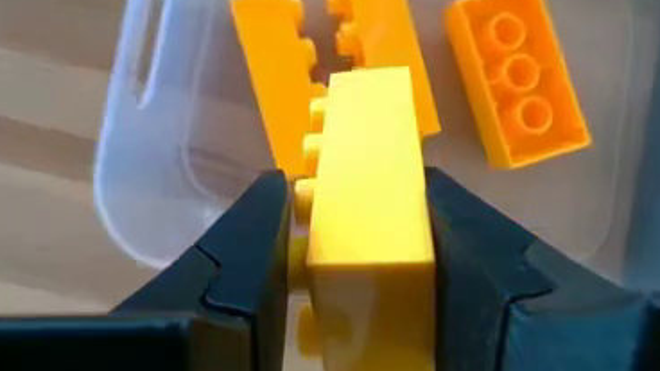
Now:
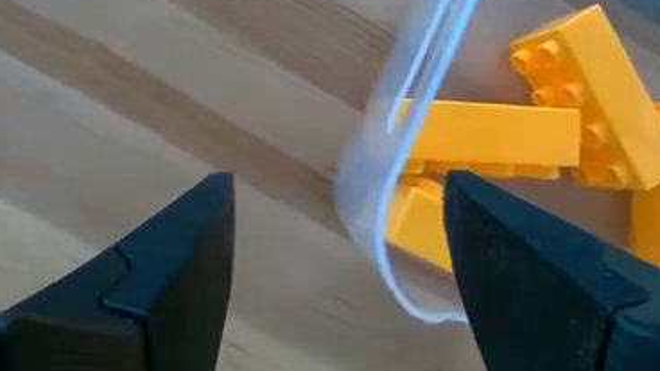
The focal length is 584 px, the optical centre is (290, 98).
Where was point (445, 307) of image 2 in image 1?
hidden
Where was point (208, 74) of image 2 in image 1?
[34, 96]
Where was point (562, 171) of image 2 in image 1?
hidden
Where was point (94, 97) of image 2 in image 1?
out of view
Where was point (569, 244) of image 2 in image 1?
on the gripper
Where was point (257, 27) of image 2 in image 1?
[67, 41]
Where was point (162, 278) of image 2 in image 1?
on the gripper
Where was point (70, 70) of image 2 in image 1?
out of view
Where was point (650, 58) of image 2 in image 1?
out of view
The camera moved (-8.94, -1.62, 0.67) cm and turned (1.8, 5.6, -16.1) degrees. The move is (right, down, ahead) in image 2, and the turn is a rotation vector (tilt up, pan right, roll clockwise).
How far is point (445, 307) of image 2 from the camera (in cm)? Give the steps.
Same point in image 1: hidden, so can't triangulate
Depth ~ 22.1 cm
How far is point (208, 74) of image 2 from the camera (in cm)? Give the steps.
Same point in image 1: (34, 96)
Lens distortion: small
Without the rotation = (34, 96) rotated by (-1.8, -5.6, 16.1) degrees = (-27, 32)
Disparity in x = -27 - 208 = -235 px
Pixels from centre = -27 - 290 = -317 px
Depth = (focal length * move right - pixels from centre * move ahead) / disparity = (584 * (-8.94) - (-317) * 0.67) / (-235) = (-5220.96 - (-212.39)) / (-235) = -5008.57 / (-235) = 21.3 cm
